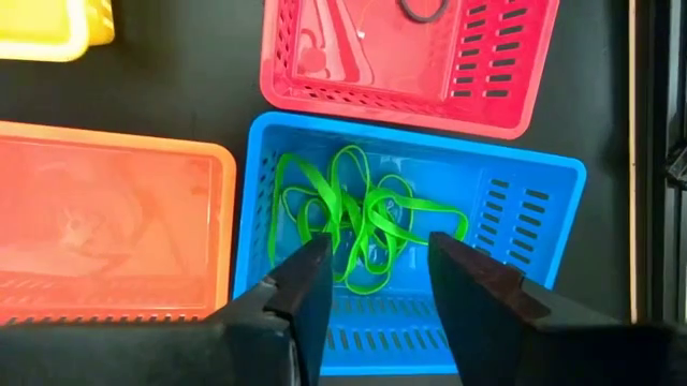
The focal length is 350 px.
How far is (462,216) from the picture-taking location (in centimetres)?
21.4

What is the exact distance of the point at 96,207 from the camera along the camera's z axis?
173mm

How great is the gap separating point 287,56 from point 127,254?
13.1 cm

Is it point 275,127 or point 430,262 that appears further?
point 275,127

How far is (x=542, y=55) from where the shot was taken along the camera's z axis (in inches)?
5.73

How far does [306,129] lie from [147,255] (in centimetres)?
11.7

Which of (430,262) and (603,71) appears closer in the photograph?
(430,262)

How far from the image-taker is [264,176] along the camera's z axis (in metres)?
0.148

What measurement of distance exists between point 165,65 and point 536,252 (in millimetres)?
209

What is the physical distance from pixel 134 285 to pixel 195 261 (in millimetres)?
34

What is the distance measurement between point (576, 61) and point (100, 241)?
0.291 metres

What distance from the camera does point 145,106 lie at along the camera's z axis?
0.171 metres

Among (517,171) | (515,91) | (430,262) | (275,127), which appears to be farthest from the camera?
(517,171)

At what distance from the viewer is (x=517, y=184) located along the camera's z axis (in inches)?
7.60

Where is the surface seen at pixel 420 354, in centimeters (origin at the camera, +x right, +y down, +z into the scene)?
(3.9, 8.3, 17.9)

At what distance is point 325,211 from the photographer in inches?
7.64

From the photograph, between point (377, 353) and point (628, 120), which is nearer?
point (377, 353)

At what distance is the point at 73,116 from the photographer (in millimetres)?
166

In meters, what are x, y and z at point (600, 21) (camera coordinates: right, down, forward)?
(0.155, -0.104, 0.210)

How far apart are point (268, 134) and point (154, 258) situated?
0.103 meters

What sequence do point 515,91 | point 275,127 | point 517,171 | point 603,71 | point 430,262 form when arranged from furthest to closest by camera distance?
point 603,71 > point 517,171 > point 515,91 > point 275,127 > point 430,262

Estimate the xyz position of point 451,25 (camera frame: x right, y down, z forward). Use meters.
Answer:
(0.057, -0.090, 0.187)

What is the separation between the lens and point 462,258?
8.4 centimetres
